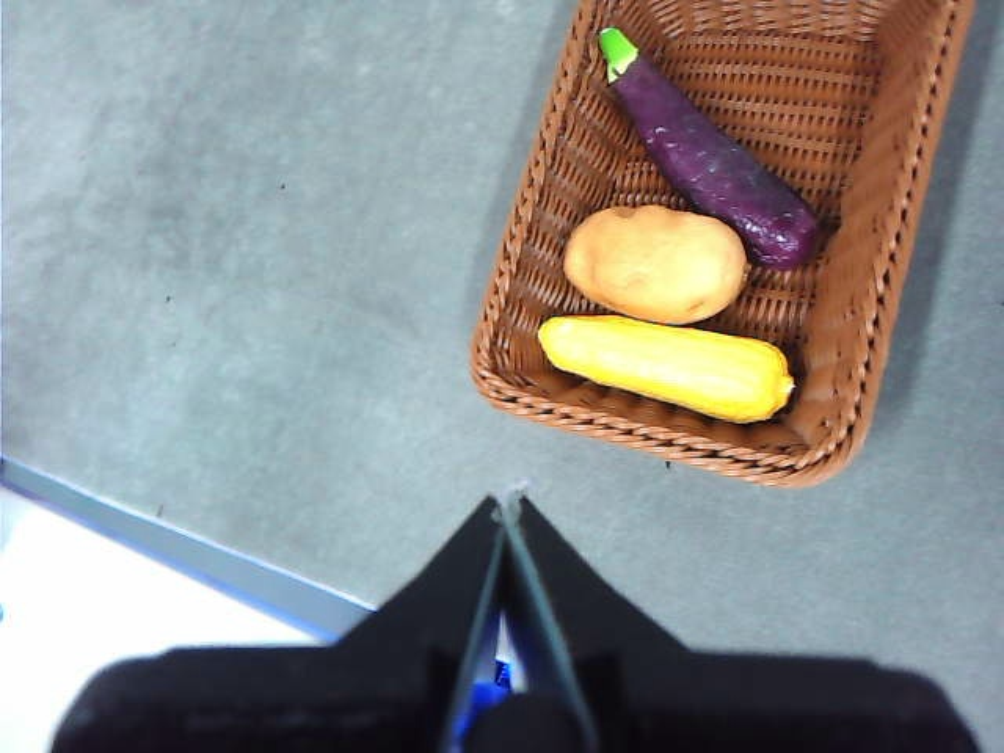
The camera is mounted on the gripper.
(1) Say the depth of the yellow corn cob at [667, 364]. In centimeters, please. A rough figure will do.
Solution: 35 cm
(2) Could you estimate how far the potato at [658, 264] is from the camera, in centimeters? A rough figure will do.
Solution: 34 cm
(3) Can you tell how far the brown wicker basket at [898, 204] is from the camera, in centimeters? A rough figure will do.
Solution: 32 cm
